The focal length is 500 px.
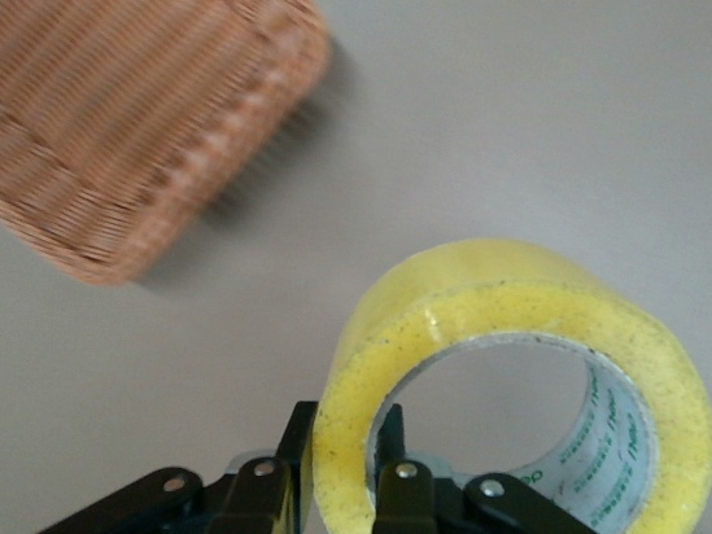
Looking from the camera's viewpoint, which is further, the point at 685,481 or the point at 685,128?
the point at 685,128

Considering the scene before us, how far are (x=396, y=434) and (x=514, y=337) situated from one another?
43 mm

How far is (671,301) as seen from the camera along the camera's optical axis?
1.400ft

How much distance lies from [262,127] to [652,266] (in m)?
0.340

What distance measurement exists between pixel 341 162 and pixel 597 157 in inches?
8.04

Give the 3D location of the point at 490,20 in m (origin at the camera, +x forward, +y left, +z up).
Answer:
(0.363, -0.100, 0.183)

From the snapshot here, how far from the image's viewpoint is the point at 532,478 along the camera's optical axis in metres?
0.181

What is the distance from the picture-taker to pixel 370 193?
398 mm

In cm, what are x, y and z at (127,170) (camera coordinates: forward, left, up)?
(38.7, 17.3, 7.3)

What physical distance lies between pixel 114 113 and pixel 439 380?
0.338 metres

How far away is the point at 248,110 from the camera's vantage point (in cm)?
34.1

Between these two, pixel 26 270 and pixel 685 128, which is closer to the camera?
pixel 685 128

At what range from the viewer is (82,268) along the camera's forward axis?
0.348 m

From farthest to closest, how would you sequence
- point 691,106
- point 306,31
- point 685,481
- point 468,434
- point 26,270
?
point 468,434, point 26,270, point 691,106, point 306,31, point 685,481

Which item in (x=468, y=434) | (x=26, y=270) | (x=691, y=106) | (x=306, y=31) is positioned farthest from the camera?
(x=468, y=434)

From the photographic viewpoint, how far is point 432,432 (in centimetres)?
46.0

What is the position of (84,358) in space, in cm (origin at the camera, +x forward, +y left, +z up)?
(43.6, 23.0, -7.8)

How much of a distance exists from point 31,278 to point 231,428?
20.7 cm

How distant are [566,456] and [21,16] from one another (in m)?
0.435

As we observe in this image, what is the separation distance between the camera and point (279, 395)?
448 millimetres

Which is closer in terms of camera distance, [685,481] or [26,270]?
[685,481]

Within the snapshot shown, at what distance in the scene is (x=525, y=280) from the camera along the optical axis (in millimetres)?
125

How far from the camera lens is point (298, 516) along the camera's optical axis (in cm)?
13.1
